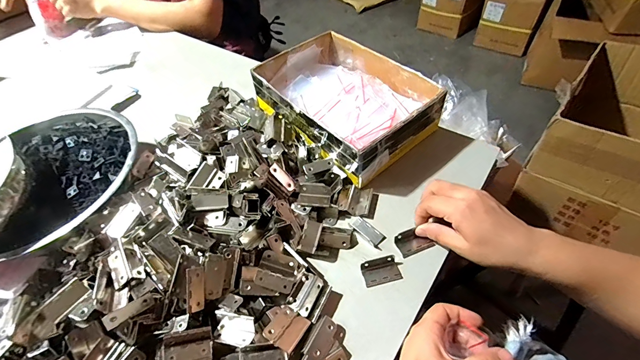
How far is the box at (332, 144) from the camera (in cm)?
49.5
